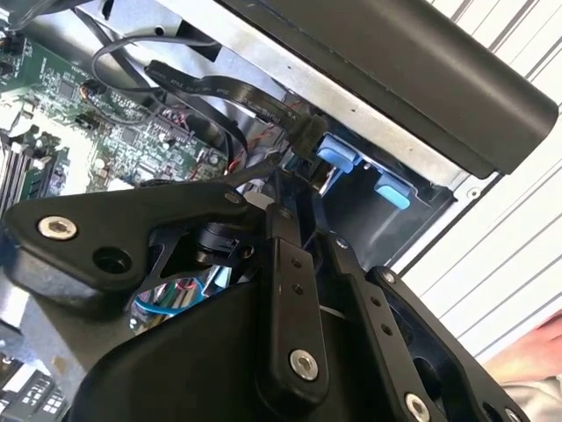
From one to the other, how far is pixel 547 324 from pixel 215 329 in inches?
24.01

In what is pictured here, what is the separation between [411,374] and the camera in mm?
75

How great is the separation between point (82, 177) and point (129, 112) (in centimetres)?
8.2

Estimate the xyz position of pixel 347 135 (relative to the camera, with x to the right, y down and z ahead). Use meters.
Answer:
(0.029, -0.032, 0.151)

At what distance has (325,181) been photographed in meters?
0.168

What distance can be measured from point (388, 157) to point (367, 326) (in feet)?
0.291

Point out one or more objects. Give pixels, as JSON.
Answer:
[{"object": "flat black disk wire", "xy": [303, 134]}]

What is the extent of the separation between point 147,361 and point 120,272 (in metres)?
0.021

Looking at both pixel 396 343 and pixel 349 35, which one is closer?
pixel 396 343

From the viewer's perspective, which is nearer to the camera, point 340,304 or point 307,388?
point 307,388

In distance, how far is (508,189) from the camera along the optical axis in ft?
1.007

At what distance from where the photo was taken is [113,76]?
288 mm

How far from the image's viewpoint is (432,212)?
158 mm

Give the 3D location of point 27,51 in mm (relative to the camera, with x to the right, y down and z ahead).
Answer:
(-202, -126, 276)

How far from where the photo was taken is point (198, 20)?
0.121 m

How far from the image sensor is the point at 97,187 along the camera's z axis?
32.5 cm

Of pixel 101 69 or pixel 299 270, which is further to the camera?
pixel 101 69

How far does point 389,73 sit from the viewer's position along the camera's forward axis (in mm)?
123
